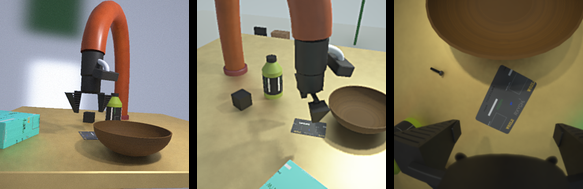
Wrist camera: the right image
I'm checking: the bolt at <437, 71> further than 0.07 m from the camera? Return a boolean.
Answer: True
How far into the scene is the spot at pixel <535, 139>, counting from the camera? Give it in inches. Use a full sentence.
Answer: Seen from the camera, the spot at pixel <535, 139> lies at a depth of 6.8 in.
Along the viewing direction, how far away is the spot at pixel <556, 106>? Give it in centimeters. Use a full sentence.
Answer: The distance between the lens and the spot at pixel <556, 106> is 15.7 cm.
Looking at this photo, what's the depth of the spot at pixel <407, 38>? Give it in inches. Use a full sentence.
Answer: From where the picture was taken, the spot at pixel <407, 38> is about 6.7 in away.
